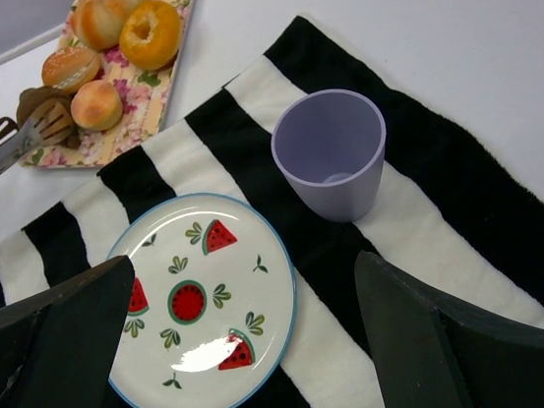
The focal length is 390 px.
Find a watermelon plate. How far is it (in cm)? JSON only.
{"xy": [236, 271], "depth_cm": 35.9}
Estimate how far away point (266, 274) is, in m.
0.348
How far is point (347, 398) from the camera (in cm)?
29.5
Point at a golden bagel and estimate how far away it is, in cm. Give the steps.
Pixel: (150, 32)
Opposite edges: (131, 63), (174, 7)
Apparent span = √((174 - 131)² + (63 - 7)²) = 71 px
Actual span ≈ 8.4 cm
Depth = focal length · actual span / apparent span = 390 · 8.4 / 71 = 46.1 cm
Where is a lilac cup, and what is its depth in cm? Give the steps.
Pixel: (329, 152)
Opposite edges: (321, 216), (332, 90)
Apparent span = √((332 - 321)² + (216 - 90)²) = 126 px
Actual span ≈ 10.1 cm
Depth = focal length · actual span / apparent span = 390 · 10.1 / 126 = 31.3 cm
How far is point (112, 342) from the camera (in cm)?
12.9
